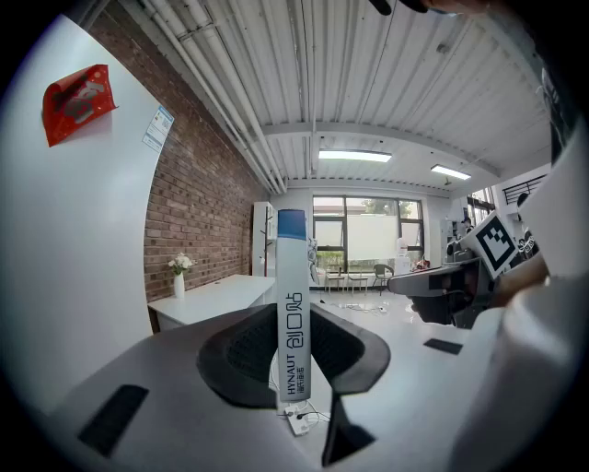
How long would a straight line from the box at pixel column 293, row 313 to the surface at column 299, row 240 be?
0.05 m
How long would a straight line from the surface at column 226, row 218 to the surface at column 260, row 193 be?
1.45 m
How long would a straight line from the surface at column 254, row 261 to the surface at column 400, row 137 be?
3.05 m
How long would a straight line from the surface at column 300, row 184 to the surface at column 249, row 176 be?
1.61 m
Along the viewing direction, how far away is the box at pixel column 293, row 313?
0.09 m
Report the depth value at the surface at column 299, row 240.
0.10 m
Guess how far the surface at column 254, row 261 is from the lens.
2.31 m
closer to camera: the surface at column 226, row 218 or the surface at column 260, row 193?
the surface at column 226, row 218
